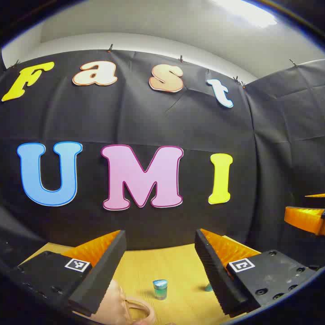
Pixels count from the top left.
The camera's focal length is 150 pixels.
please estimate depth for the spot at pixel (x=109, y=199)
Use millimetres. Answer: 596 millimetres
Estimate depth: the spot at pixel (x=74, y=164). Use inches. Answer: 21.8 inches
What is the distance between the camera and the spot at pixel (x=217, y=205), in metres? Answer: 0.760 metres
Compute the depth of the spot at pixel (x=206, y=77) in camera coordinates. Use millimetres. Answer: 934 millimetres
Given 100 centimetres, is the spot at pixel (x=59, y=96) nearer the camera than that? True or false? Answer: true
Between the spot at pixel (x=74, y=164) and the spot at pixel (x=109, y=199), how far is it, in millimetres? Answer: 231 millimetres
